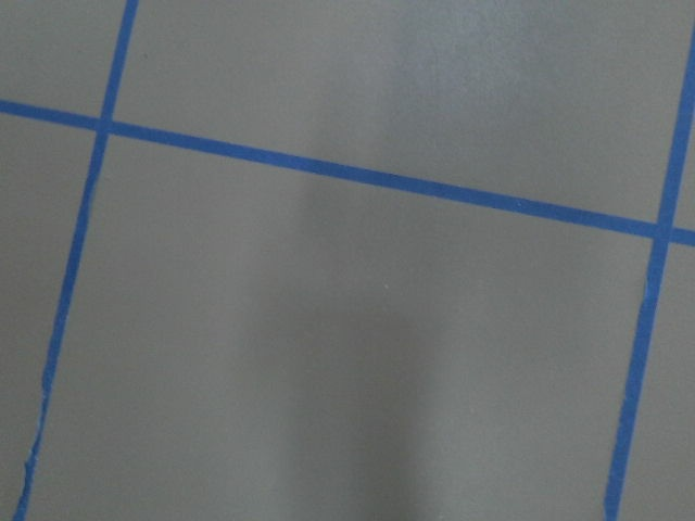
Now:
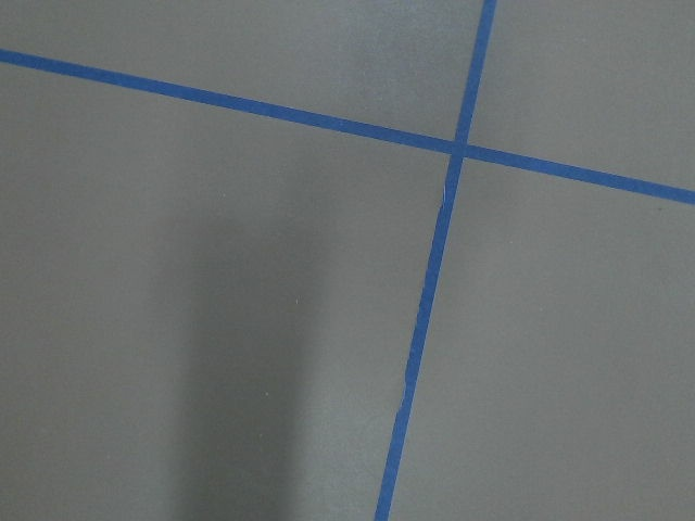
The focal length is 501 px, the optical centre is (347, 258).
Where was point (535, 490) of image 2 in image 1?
out of view
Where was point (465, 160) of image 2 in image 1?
[671, 244]
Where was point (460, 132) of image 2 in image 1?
[664, 215]
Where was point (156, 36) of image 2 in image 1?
[310, 111]
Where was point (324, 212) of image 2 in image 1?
[500, 305]
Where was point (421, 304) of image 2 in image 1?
[618, 415]
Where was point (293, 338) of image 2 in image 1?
[465, 449]
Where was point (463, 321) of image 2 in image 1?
[670, 437]
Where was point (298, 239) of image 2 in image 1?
[469, 336]
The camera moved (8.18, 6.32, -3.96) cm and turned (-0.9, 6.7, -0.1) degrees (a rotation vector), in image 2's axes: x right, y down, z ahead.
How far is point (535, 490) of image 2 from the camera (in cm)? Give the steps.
In image 1: out of view, so can't triangulate
Depth by eye ≈ 39.0 cm
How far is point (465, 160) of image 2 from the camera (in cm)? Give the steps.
In image 1: (671, 244)
Lens distortion: small
Corrected for the turn = (671, 244) rotated by (0.9, -6.7, 0.1) degrees = (594, 238)
Disparity in x = 594 − 465 = 129 px
Pixels from centre = 594 − 347 = 247 px
Depth = (focal length × move right − pixels from centre × move ahead) ÷ disparity = (501 × 8.18 − 247 × (-3.96)) ÷ 129 = (4098.18 − (-978.12)) ÷ 129 = 5076.3 ÷ 129 = 39.4 cm
